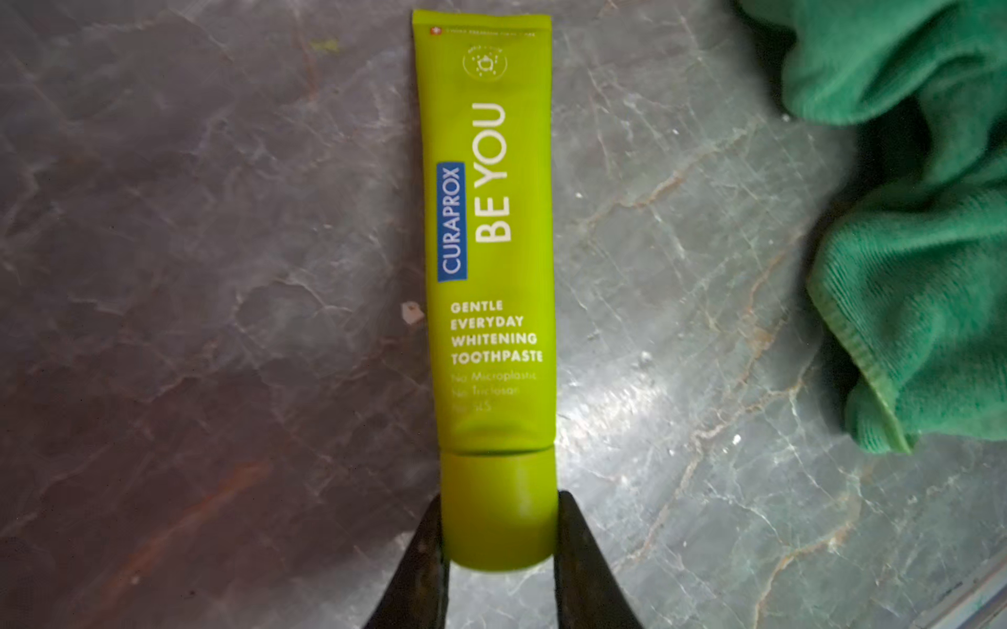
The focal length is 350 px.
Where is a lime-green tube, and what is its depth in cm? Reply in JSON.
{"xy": [484, 60], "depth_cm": 11.0}
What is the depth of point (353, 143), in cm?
11.3
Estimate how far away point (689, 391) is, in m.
0.14
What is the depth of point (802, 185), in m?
0.15
